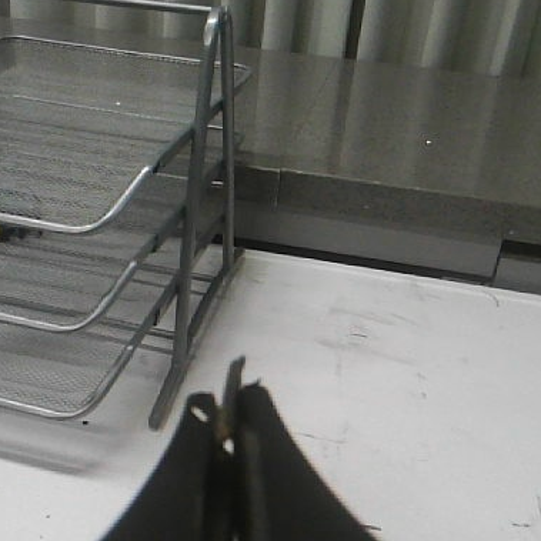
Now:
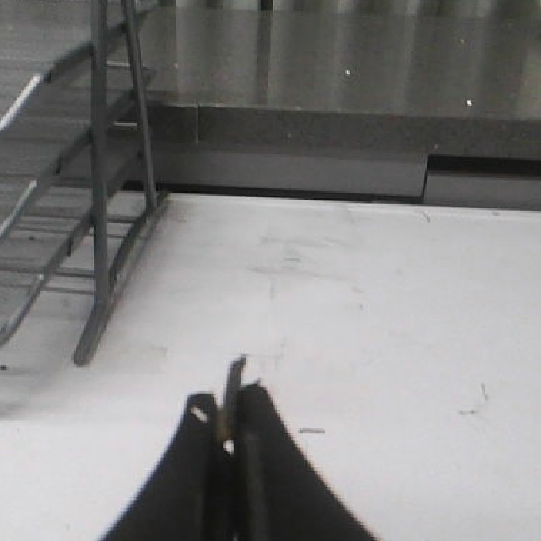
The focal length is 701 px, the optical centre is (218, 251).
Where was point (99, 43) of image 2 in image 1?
[200, 127]
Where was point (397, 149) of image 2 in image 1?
[472, 231]
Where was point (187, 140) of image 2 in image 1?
[266, 201]
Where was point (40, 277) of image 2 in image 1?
[129, 348]
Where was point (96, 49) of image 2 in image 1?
[197, 133]
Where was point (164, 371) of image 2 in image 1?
hidden
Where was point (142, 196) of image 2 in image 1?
[219, 251]
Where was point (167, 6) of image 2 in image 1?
[254, 47]
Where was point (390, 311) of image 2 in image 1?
[452, 403]
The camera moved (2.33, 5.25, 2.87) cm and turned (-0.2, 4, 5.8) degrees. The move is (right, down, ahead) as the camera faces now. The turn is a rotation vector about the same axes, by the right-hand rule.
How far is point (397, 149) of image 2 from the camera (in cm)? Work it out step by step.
In image 1: (472, 231)
Lens distortion: small
Without the rotation = (472, 231) rotated by (0.2, -4, -5.8) degrees = (415, 206)
Parallax in y = 206 - 149 = 57 px
Pixels from centre = 206 - 251 = -45 px
Depth = (focal length × move down - pixels from centre × move ahead) / parallax = (701 × 5.25 - (-45) × 2.87) / 57 = (3680.25 - (-129.15)) / 57 = 3809.4 / 57 = 66.8 cm
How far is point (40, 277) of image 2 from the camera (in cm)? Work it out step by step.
In image 1: (129, 348)
Lens distortion: small
Without the rotation = (129, 348) rotated by (0.2, -4, -5.8) degrees = (89, 358)
Parallax in y = 358 - 277 = 81 px
Pixels from centre = 358 - 251 = 107 px
Depth = (focal length × move down - pixels from centre × move ahead) / parallax = (701 × 5.25 - 107 × 2.87) / 81 = (3680.25 - 307.09) / 81 = 3373.16 / 81 = 41.6 cm
